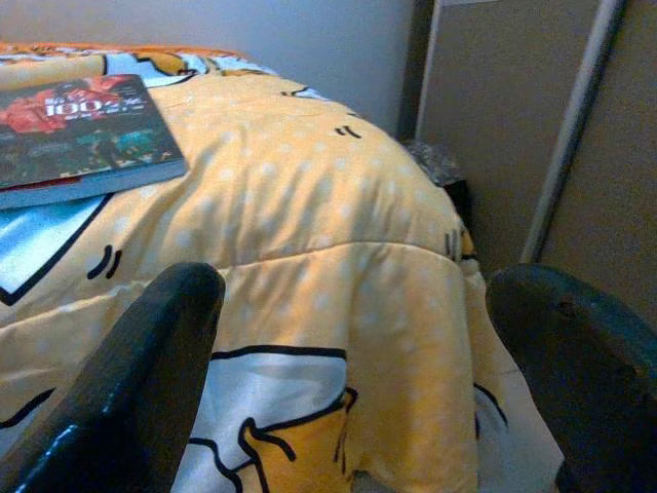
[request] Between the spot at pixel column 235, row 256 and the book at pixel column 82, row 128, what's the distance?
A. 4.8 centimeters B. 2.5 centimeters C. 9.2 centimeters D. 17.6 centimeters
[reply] D.
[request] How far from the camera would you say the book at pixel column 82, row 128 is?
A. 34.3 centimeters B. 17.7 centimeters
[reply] A.
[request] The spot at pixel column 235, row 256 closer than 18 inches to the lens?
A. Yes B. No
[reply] A.
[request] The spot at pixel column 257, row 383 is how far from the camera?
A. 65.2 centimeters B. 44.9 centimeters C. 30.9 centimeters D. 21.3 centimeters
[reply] C.
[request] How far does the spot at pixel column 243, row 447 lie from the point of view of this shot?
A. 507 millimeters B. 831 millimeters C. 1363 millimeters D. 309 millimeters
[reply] D.
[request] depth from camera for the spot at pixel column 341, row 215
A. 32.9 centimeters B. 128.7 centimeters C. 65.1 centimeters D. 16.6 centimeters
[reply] A.
